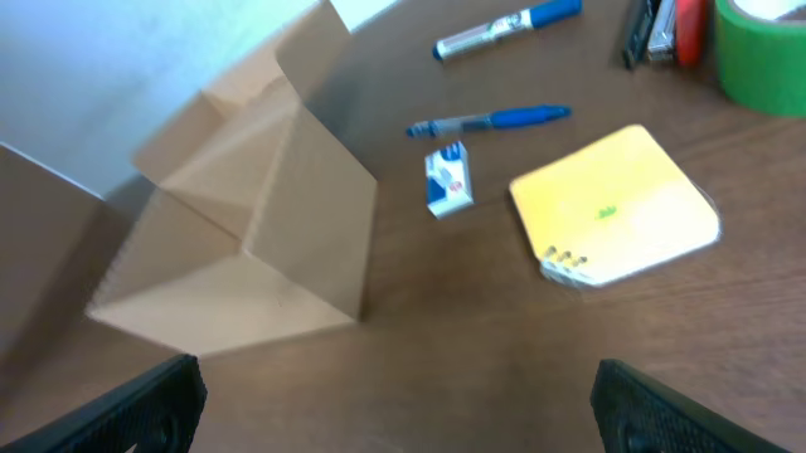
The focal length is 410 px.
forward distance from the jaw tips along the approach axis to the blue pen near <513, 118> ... 23.1 cm
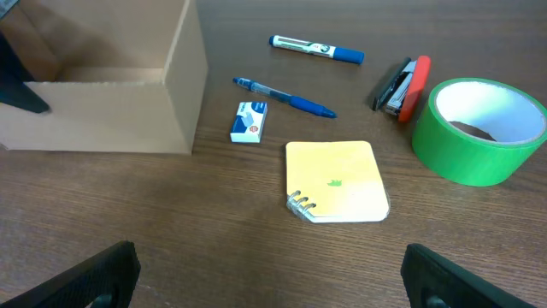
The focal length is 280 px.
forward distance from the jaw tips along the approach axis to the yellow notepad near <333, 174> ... 14.4 cm
